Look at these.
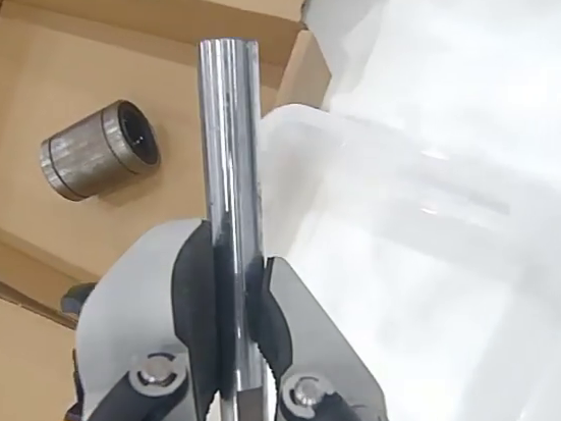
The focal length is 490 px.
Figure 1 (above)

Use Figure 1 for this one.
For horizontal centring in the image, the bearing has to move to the right.
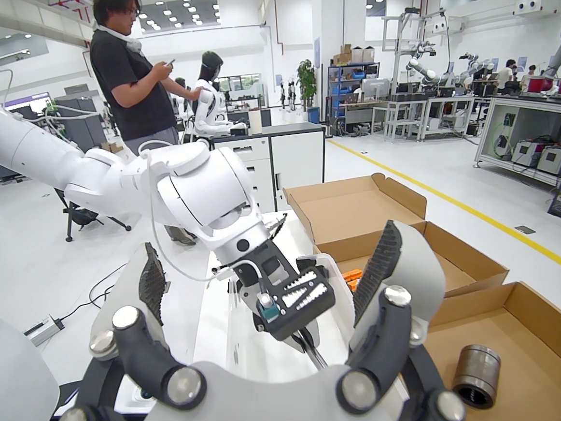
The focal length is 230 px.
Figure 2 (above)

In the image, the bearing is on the right.
